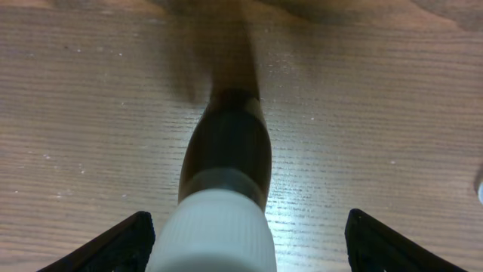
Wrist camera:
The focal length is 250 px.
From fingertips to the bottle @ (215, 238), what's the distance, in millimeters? 45 mm
